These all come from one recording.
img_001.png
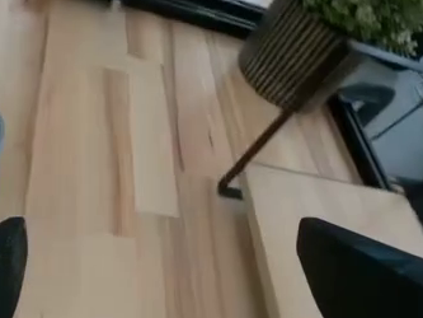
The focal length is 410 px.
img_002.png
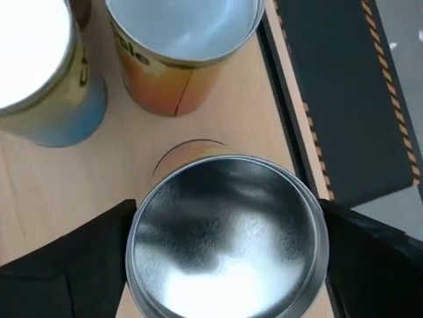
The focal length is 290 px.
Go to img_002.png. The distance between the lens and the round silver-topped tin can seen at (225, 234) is 9.3 cm.
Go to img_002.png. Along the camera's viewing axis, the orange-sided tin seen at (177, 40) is 11.0 cm out.
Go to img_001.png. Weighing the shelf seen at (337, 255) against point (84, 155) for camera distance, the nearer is the shelf seen at (337, 255).
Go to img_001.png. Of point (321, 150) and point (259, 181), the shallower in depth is point (259, 181).
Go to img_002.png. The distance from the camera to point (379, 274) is 7.4 cm.
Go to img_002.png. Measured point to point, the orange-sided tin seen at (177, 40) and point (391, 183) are 139.4 cm apart.
